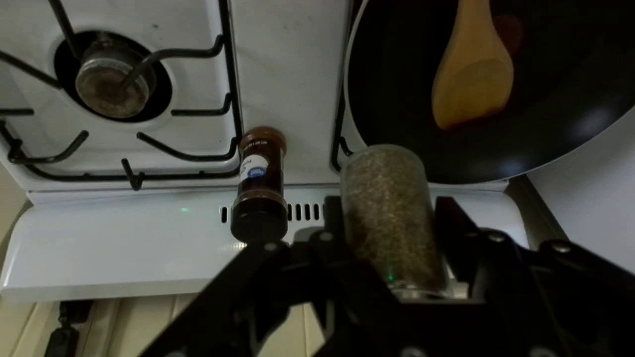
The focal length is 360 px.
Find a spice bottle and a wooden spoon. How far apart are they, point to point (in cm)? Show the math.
Spice bottle: at (390, 193), depth ≈ 15.5 cm
Wooden spoon: at (474, 89), depth ≈ 31.6 cm
Difference in the image plane ≈ 13.4 cm
Depth difference = 31.6 − 15.5 = 16.1 cm
Straight-line distance = √(difference in the image plane² + depth difference²) = √(13.4² + 16.1²) = 20.9 cm
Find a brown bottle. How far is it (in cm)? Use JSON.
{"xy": [261, 184], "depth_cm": 33.1}
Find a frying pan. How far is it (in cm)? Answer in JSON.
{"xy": [555, 113], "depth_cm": 33.2}
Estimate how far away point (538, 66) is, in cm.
31.7
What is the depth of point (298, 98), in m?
0.36
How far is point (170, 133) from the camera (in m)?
0.39
